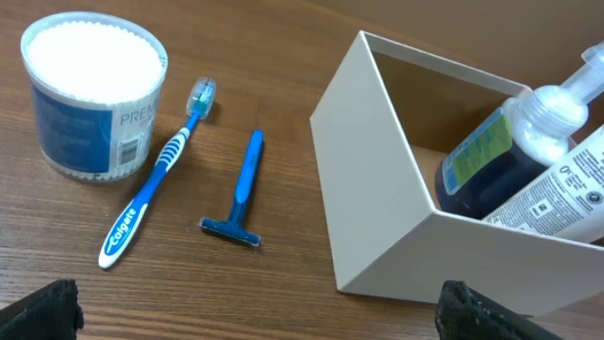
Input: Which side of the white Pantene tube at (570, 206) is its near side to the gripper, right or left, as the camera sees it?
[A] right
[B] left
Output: [B]
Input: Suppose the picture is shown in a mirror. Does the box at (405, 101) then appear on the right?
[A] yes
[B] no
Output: [B]
